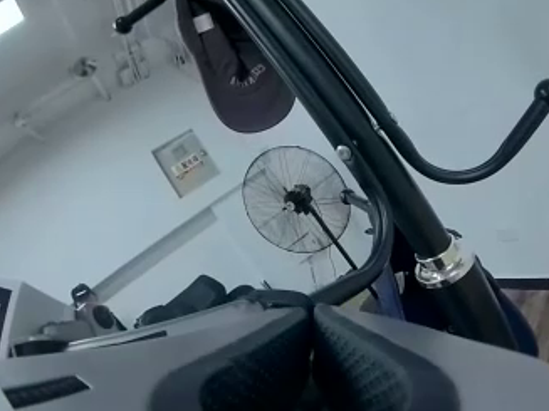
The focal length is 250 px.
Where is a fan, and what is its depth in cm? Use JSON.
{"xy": [292, 192], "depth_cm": 179.2}
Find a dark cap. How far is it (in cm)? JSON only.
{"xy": [250, 98], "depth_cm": 40.2}
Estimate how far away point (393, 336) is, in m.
0.076
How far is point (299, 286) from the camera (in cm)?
266.4
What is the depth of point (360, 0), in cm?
107.5
